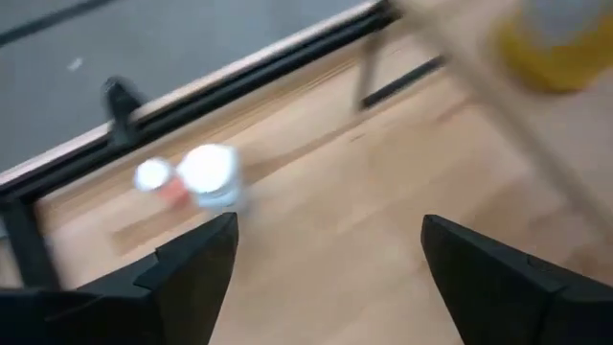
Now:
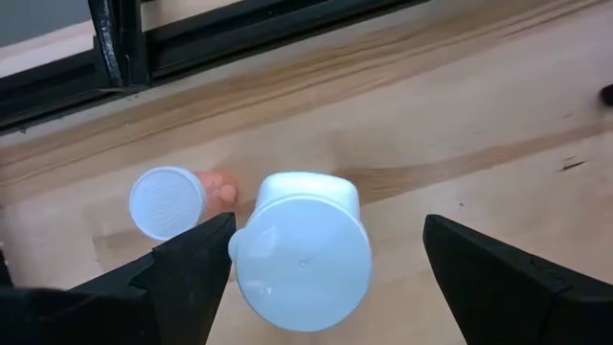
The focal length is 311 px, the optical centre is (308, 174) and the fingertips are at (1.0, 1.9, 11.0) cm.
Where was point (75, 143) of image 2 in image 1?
[96, 185]
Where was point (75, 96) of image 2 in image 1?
[96, 157]
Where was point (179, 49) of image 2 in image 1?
[154, 123]
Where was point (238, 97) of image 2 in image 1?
[185, 142]
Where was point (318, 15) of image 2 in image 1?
[222, 95]
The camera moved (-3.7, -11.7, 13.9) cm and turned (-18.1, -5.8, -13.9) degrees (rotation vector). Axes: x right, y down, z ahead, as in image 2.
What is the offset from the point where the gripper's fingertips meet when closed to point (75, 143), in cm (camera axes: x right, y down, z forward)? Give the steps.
Same point in image 1: (96, 185)
Lens distortion: small
With the camera's turn undone = (96, 185) rotated by (18.1, 5.8, 13.9) degrees = (143, 39)
Disparity in y = 39 - 143 = -104 px
Pixels from centre = 39 - 174 = -135 px
Depth = (focal length · move down - pixels from centre · move ahead) / disparity = (311 · (-11.7) - (-135) · 13.9) / (-104) = (-3638.7 - (-1876.5)) / (-104) = -1762.2 / (-104) = 16.9 cm
Right of the camera ≈ -12.9 cm
Down from the camera ≈ -1.7 cm
From the fingertips = (right, down, depth) - fingertips = (-12.9, -1.7, 16.9) - (1.0, 1.9, 11.0) = (-13.9, -3.6, 5.9) cm
Between the fingers? no
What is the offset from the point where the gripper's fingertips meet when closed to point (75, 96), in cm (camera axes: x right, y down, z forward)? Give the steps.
Same point in image 1: (96, 157)
Lens distortion: small
With the camera's turn undone = (96, 157) rotated by (18.1, 5.8, 13.9) degrees = (144, 8)
Disparity in y = 8 - 96 = -88 px
Pixels from centre = 8 - 174 = -166 px
Depth = (focal length · move down - pixels from centre · move ahead) / disparity = (311 · (-11.7) - (-166) · 13.9) / (-88) = (-3638.7 - (-2307.4)) / (-88) = -1331.3 / (-88) = 15.1 cm
Right of the camera ≈ -11.5 cm
Down from the camera ≈ -3.9 cm
From the fingertips = (right, down, depth) - fingertips = (-11.5, -3.9, 15.1) - (1.0, 1.9, 11.0) = (-12.5, -5.8, 4.1) cm
Between the fingers? no
